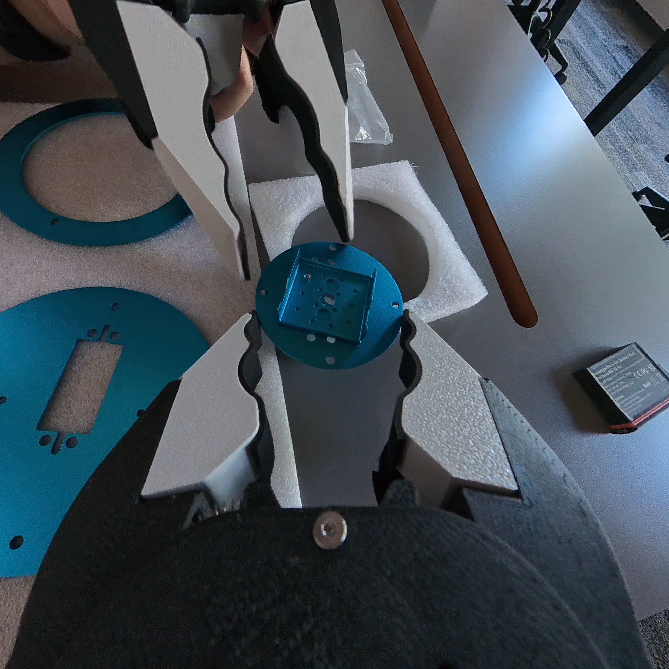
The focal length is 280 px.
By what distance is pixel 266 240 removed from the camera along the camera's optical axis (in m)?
0.167

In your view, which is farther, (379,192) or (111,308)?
(379,192)

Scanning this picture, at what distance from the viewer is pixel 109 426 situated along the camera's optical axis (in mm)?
124

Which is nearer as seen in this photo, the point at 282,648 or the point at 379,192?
the point at 282,648

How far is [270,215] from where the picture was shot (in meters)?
0.171

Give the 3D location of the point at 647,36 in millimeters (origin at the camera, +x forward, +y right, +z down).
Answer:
(2124, 2366, -2256)

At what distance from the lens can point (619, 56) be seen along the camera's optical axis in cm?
194.3

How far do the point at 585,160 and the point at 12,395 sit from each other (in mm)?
448

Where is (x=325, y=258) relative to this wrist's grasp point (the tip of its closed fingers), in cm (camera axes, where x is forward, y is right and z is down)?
(0.9, -0.3, -3.1)

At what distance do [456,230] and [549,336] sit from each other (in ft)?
0.320

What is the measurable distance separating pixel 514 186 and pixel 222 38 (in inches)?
9.08

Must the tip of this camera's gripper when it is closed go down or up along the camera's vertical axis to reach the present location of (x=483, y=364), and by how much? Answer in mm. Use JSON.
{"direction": "down", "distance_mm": 32}

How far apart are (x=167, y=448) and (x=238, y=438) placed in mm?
17

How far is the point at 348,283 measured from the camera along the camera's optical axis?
0.156 meters

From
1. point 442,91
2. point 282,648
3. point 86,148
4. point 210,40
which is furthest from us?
point 442,91

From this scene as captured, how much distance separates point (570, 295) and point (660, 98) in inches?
116.48

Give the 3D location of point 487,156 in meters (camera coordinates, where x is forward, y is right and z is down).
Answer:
(0.245, 0.133, -0.155)

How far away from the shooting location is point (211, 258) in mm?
164

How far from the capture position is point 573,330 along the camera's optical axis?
0.634 ft

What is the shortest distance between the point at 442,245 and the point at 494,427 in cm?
14.1

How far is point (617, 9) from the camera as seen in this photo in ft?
7.293

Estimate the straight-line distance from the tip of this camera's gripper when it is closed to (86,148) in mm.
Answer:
187

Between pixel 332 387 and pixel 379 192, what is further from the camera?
pixel 379 192

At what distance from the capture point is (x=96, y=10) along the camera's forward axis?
0.308 feet

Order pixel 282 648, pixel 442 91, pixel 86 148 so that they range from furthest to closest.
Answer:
pixel 442 91
pixel 86 148
pixel 282 648

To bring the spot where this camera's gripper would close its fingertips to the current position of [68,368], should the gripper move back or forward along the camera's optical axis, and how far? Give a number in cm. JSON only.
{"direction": "back", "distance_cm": 2.2}

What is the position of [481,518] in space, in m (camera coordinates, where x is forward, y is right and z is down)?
(0.055, 0.029, 0.036)
